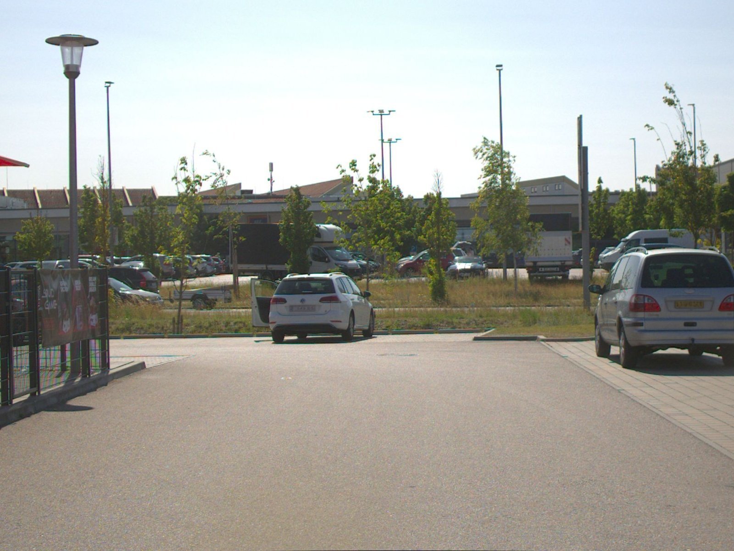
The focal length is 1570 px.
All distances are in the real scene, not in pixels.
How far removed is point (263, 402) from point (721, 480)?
6442 mm

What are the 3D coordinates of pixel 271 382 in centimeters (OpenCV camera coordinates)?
(-116, 129, 1916)

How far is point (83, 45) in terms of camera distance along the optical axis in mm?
19159

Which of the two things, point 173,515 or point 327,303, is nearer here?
point 173,515

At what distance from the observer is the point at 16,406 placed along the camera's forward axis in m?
14.7

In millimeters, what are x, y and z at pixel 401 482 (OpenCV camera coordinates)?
(232, 1397, 10674)

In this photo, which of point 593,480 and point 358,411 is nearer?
point 593,480

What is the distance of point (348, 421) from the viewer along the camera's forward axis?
14647 millimetres

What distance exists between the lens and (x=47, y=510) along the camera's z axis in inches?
364

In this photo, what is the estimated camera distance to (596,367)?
76.2 feet

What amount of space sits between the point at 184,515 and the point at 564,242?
68.0m

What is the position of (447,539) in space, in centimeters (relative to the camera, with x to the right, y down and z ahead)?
(44, 142, 849)

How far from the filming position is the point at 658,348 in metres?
23.0

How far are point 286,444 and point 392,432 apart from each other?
140cm

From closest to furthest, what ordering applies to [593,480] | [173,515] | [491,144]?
[173,515] < [593,480] < [491,144]

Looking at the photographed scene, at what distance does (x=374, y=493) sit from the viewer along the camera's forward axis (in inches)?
400

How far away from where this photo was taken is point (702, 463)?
12022 millimetres

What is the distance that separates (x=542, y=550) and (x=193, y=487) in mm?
2945

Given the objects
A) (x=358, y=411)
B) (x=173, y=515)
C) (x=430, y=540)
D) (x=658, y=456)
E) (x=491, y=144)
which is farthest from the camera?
(x=491, y=144)

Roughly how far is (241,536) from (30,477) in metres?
2.70

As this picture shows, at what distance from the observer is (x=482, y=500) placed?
393 inches

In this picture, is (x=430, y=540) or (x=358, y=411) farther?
(x=358, y=411)

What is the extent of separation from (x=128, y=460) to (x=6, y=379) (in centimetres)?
480
